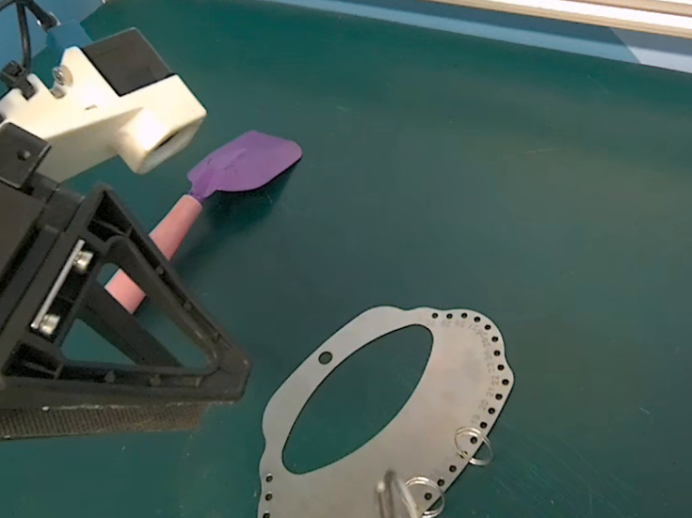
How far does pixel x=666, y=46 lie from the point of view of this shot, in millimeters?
512 mm

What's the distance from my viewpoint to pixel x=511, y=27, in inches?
22.8 in

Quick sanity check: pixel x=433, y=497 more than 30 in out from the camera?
No

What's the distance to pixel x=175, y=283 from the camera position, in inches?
9.1 in

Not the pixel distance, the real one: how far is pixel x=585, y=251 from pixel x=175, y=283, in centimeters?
29.3 cm

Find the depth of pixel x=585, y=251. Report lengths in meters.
0.419 m

